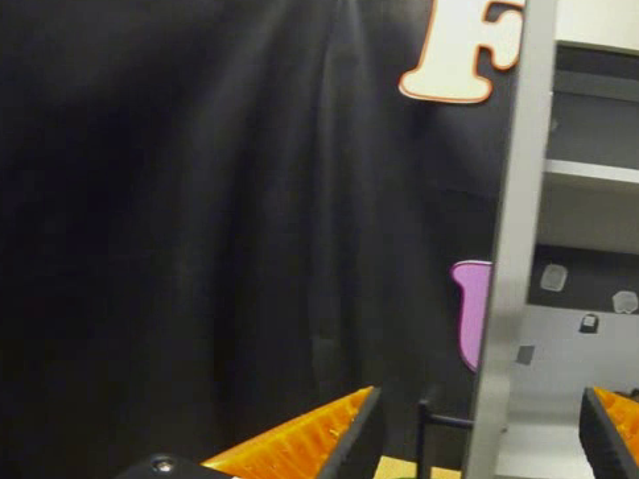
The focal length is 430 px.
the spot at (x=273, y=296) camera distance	72.4 centimeters
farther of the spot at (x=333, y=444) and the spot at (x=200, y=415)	the spot at (x=200, y=415)
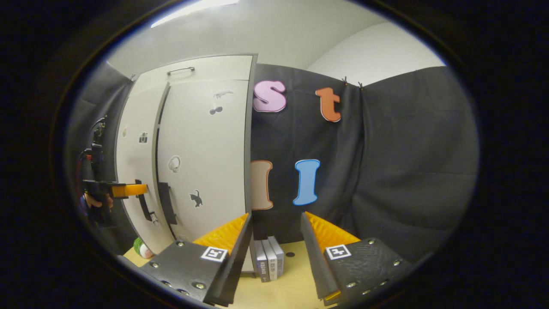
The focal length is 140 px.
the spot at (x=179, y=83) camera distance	31.2 centimeters
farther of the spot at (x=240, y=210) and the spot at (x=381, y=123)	the spot at (x=381, y=123)
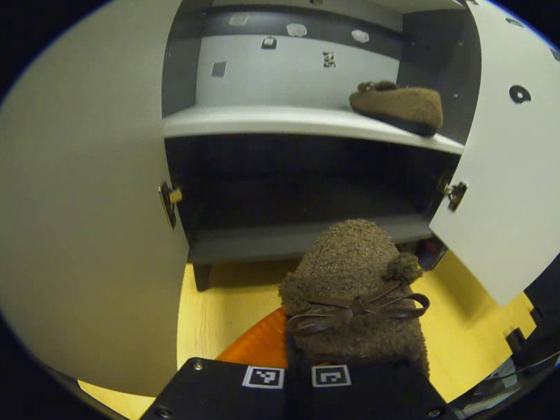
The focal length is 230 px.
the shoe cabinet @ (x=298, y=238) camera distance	32.2 centimeters
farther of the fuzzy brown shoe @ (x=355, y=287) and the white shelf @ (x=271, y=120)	the white shelf
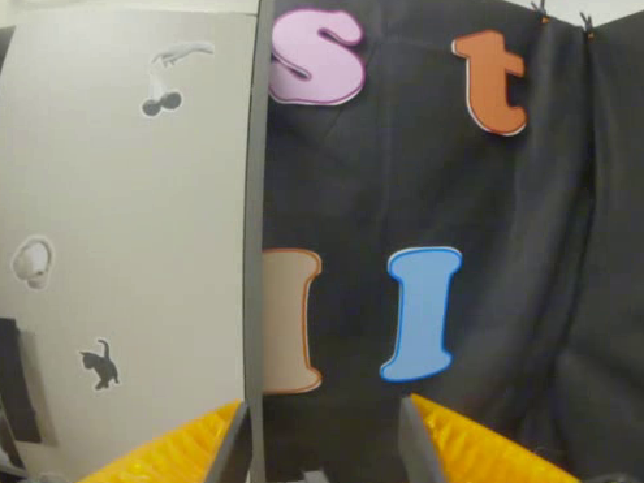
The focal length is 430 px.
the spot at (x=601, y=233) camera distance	79.2 centimeters
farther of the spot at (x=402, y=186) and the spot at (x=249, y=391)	the spot at (x=402, y=186)
